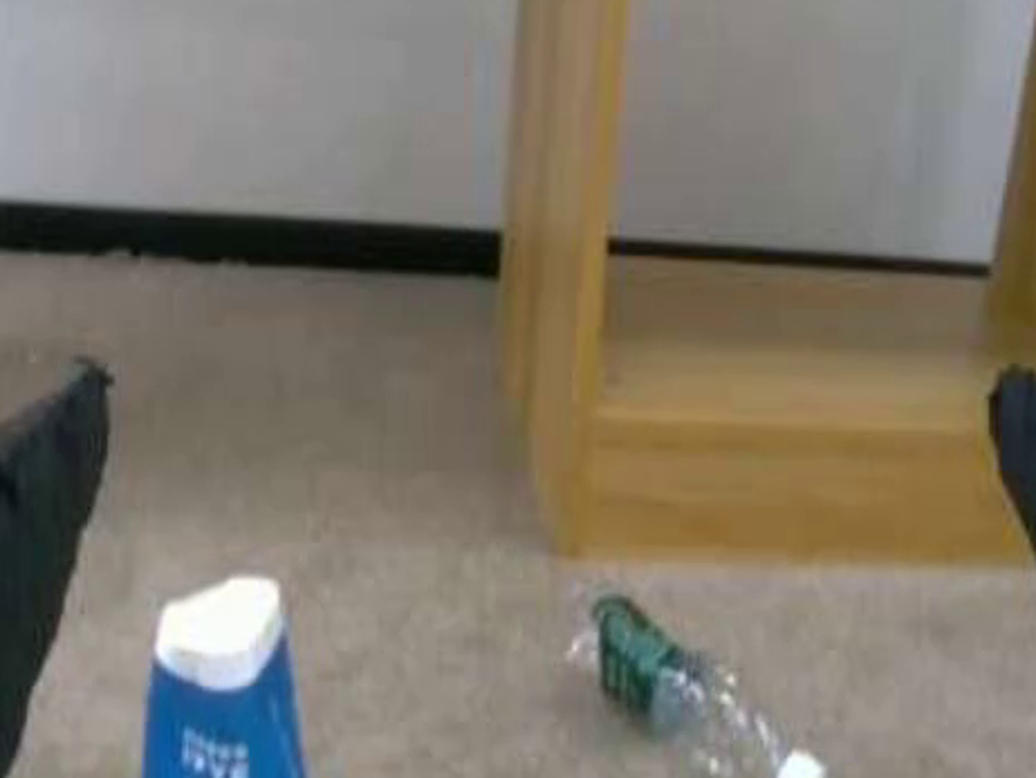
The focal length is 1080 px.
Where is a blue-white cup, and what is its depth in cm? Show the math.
Position in the image: (223, 765)
Edges: (140, 774), (301, 750)
Size in the image = sqrt((301 - 140)^2 + (774 - 750)^2) = 163 px
Real size ≈ 8.1 cm
Distance from the camera = focal length * real size / size in the image = 1080 * 8.1 / 163 = 53.7 cm
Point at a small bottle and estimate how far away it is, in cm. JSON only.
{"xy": [700, 714], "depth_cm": 63.7}
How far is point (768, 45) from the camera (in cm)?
139.9
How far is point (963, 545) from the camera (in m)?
0.875
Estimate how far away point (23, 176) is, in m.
1.355
